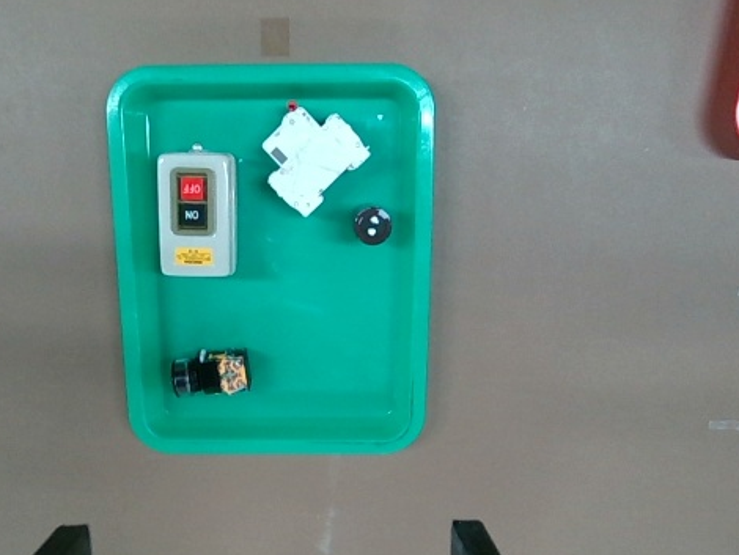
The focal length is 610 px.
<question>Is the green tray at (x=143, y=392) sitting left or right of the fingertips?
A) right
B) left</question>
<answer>B) left</answer>
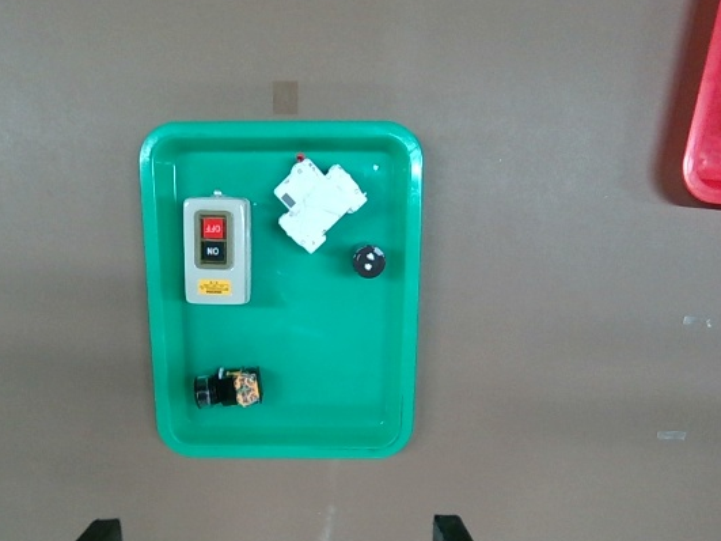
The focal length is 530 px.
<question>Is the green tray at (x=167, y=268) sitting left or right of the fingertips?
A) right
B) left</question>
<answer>B) left</answer>
